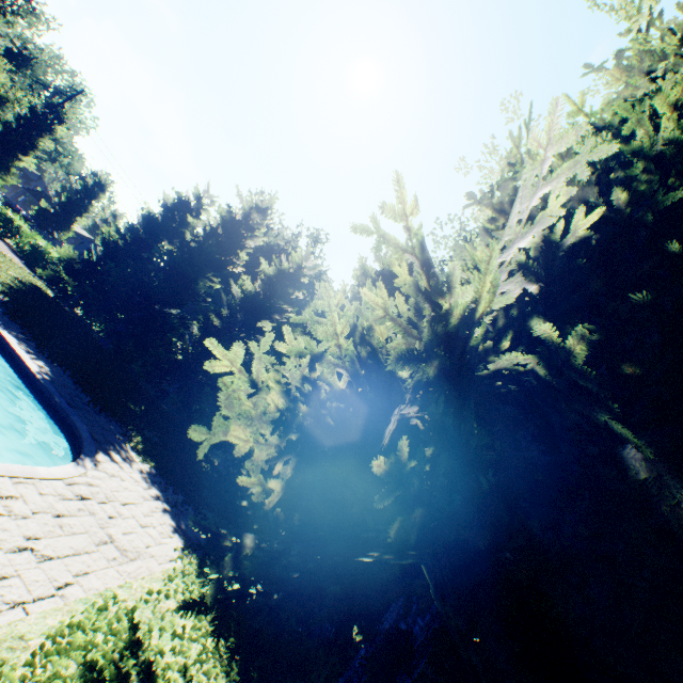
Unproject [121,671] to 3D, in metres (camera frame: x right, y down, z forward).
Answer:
(-2.59, 3.89, 4.02)

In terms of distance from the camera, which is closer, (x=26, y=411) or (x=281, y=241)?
(x=26, y=411)

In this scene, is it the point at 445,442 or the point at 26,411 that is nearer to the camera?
the point at 445,442

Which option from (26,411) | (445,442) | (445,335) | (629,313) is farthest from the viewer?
(26,411)

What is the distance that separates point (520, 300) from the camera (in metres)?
7.24

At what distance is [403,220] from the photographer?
5.97 meters

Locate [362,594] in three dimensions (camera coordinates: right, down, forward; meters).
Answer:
(0.28, 3.39, 4.57)

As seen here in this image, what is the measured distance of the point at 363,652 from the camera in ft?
18.6

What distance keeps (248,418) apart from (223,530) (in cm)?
161

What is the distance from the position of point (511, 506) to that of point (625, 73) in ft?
40.4

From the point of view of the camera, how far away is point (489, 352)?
167 inches

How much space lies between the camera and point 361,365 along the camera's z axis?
7711mm

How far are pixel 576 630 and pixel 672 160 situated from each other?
23.0 feet

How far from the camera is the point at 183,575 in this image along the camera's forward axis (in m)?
6.73

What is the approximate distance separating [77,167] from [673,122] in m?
105

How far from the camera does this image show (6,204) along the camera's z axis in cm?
5512

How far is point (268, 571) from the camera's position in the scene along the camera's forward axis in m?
4.18

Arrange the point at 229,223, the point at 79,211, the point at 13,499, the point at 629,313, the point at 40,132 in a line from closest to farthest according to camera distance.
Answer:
the point at 629,313
the point at 13,499
the point at 229,223
the point at 40,132
the point at 79,211

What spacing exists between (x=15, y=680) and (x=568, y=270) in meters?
7.56

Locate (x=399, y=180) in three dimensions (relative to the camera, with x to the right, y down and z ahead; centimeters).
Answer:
(100, -277, 589)

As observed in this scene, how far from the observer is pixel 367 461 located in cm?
533

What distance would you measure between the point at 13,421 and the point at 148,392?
988 centimetres
